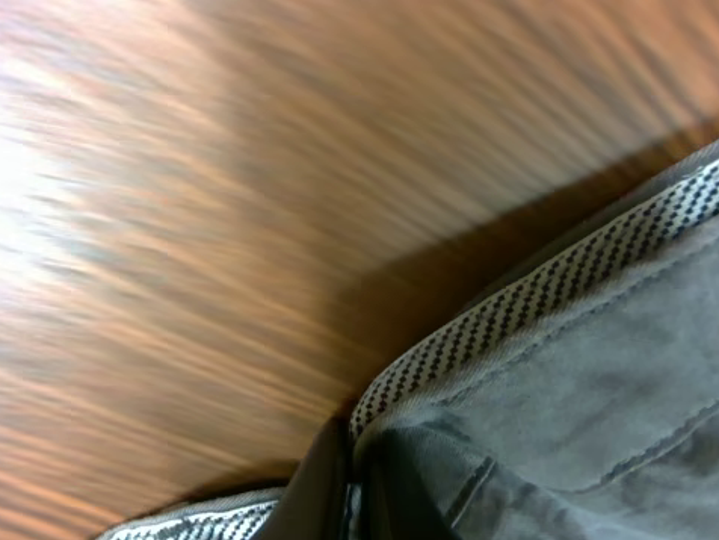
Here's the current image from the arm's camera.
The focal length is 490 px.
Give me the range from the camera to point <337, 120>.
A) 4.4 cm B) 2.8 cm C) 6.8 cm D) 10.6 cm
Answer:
C)
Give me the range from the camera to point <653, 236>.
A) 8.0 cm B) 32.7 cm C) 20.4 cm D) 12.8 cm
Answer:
A)
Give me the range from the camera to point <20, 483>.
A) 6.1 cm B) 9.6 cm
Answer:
B)
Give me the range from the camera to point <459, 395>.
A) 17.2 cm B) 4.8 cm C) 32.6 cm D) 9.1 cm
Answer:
D)
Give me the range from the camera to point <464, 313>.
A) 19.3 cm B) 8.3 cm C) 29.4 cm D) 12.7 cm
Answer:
B)
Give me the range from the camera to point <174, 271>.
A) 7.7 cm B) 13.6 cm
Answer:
A)
